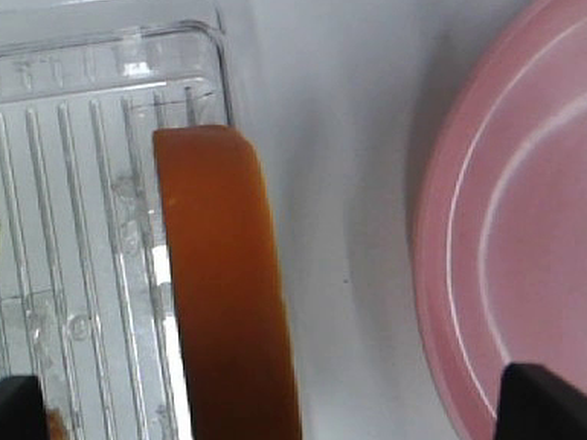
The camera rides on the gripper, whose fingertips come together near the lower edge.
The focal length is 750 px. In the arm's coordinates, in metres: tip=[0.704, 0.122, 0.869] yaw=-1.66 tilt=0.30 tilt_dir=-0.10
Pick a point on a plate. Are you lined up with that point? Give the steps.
Plate: at (586, 229)
Going straight down, the gripper lands at: (266, 421)
Error right in the picture ≈ 0.108 m
Error up in the picture ≈ 0.025 m
Picture right, in the arm's axes = (cos(yaw), sin(yaw)) = (cos(-1.66), sin(-1.66)) = (-0.089, -0.996)
Picture up, in the arm's axes = (-sin(yaw), cos(yaw)) = (0.996, -0.089)
Move = error right · picture right + error up · picture up = 0.108 · (-0.089, -0.996) + 0.025 · (0.996, -0.089) = (0.015, -0.110) m
Target = tip + move = (0.704, 0.122) + (0.015, -0.110) = (0.719, 0.012) m
Length of the move = √(0.015² + (-0.110)²) = 0.111 m
Lined up (within 0.02 m)? 0.111 ≥ 0.02, so no
